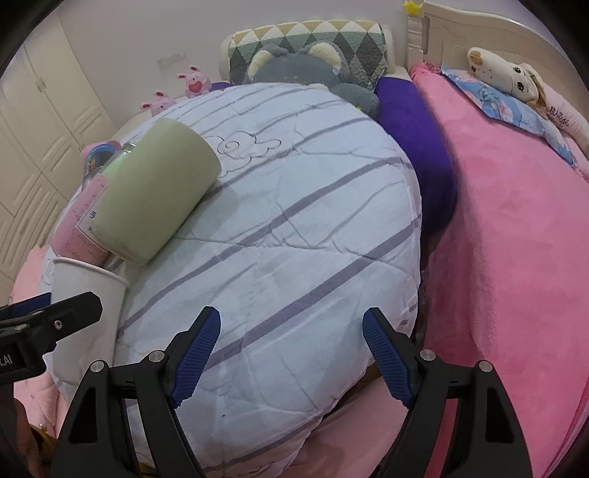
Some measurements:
Which is farther away in this picture, the spot at column 297, row 361 or the spot at column 195, row 195? Answer in a sentence.
My answer is the spot at column 195, row 195.

How far is the spot at column 121, row 323 located from the spot at column 297, row 361? In cm, please. Tell me briefly.
Around 14 cm, point to point.

What's the range from the camera to the spot at column 300, row 201? In cm, please. Tell me briefly.
Approximately 16 cm.

Which is closer: the spot at column 465, row 236, the spot at column 141, row 332? Answer in a sentence.
The spot at column 141, row 332 is in front.

distance the spot at column 300, row 201 and the spot at column 195, row 195
In cm, please. Tell me briefly.
approx 8 cm

Could you estimate how far the spot at column 237, row 307 is from the camera? In cm, please. Tell me briefly.
About 13 cm from the camera.

Report the depth value at the spot at column 121, row 323. In cm, please. Answer in a sentence.
The camera is 14 cm from the spot at column 121, row 323.

